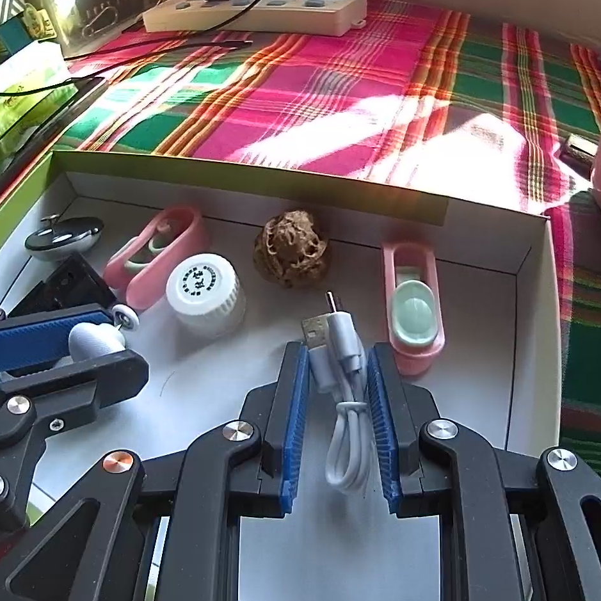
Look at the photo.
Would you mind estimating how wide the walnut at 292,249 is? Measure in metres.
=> 0.027 metres
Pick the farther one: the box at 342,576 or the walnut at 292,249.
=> the walnut
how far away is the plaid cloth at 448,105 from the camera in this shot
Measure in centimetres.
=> 23.0 centimetres
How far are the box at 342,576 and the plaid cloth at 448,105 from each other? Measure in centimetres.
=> 24.8 centimetres
